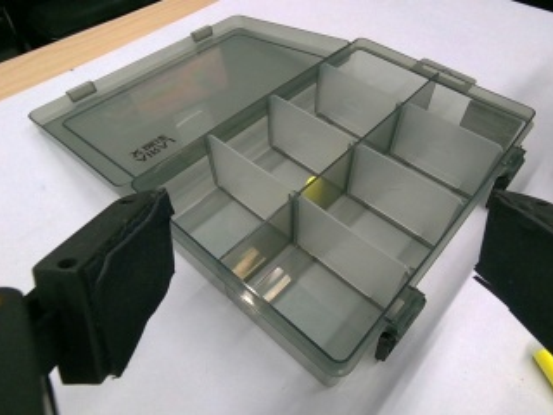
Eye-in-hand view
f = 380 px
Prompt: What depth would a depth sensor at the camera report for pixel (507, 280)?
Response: Roughly 8.5 centimetres

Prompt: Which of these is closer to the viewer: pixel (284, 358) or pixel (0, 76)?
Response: Pixel (284, 358)

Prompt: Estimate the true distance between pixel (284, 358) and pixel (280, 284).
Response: Roughly 3.7 centimetres

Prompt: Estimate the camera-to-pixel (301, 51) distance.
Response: Roughly 30.5 centimetres

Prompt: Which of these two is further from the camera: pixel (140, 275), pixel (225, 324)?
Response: Pixel (225, 324)

